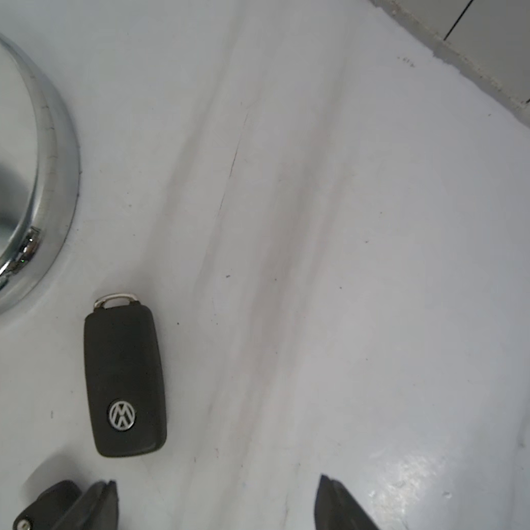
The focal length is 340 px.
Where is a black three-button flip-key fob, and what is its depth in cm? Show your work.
Position in the image: (122, 361)
Edge pixels: (86, 378), (161, 370)
Span in pixels = √((161 − 86)² + (378 − 370)²) = 75 px
Real span ≈ 3.5 cm
Depth = focal length × real span ÷ span in pixels = 340 × 3.5 ÷ 75 = 15.9 cm
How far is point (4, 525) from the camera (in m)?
0.172
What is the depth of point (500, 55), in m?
0.166
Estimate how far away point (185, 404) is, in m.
0.167
